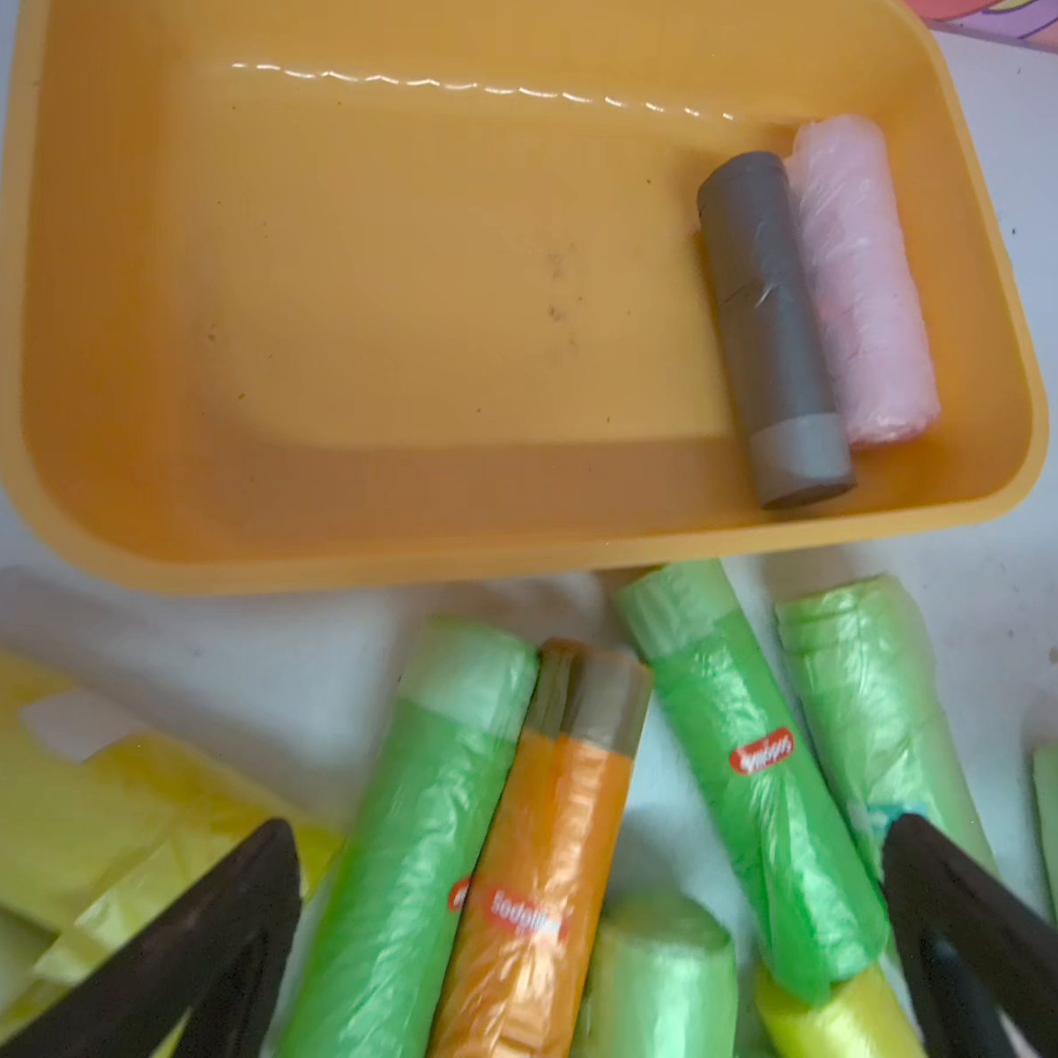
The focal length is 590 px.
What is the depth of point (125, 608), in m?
0.210
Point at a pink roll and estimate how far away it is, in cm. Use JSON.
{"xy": [868, 282], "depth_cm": 26.8}
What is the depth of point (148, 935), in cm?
7.2
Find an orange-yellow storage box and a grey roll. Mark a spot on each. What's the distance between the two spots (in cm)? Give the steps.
Orange-yellow storage box: at (375, 323), depth ≈ 25.1 cm
Grey roll: at (769, 323), depth ≈ 25.6 cm
Difference in the image plane ≈ 16.9 cm
Depth difference = 25.6 − 25.1 = 0.5 cm
Distance = √(difference in the image plane² + depth difference²) = √(16.9² + 0.5²) = 16.9 cm
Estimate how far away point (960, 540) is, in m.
0.300
